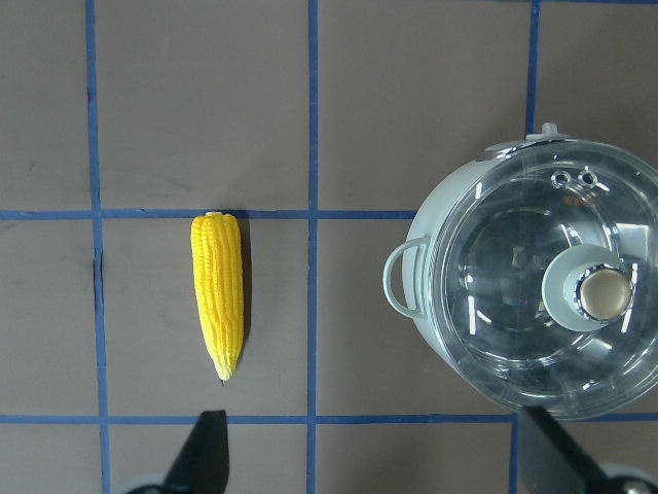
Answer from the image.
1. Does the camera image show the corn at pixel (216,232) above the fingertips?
Yes.
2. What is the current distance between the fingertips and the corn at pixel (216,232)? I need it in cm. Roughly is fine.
Distance from the claw tips to the corn at pixel (216,232) is estimated at 36 centimeters.
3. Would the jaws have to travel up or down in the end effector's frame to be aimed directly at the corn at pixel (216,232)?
For pointing at the corn at pixel (216,232), the required vertical shift in the tool frame is up.
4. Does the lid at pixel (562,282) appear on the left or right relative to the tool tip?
The lid at pixel (562,282) is positioned to the gripper's right.
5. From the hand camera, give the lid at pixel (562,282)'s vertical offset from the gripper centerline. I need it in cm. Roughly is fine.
On the wrist cam picture, the lid at pixel (562,282) is away from where the fingers aim, vertically, by 1 centimeter up.
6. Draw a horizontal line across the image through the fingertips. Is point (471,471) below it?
Yes.
